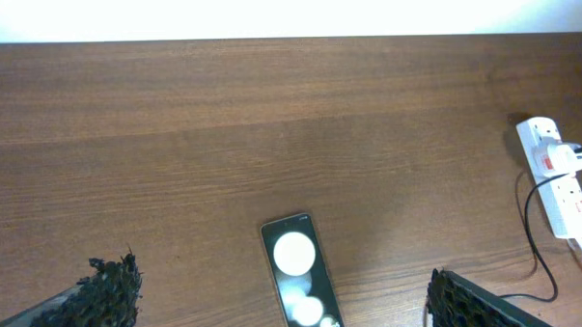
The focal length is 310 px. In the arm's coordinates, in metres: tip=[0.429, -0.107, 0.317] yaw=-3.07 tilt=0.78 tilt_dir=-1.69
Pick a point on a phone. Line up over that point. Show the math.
Phone: at (305, 293)
Where the gripper would land: (240, 275)
Error right in the image: about 0.086 m
Error up in the image: about -0.022 m
Image right, in the arm's axes = (cos(yaw), sin(yaw)) = (cos(-3.07), sin(-3.07)) = (-0.997, -0.072)
Image up, in the arm's axes = (-sin(yaw), cos(yaw)) = (0.072, -0.997)
Move = error right * image right + error up * image up = 0.086 * (-0.997, -0.072) + (-0.022) * (0.072, -0.997) = (-0.087, 0.016) m
Target = tip + move = (0.429, -0.107) + (-0.087, 0.016) = (0.342, -0.091) m
Length of the move = sqrt((-0.087)^2 + 0.016^2) = 0.088 m
Already lined up (within 0.02 m)? 0.088 >= 0.02, so no
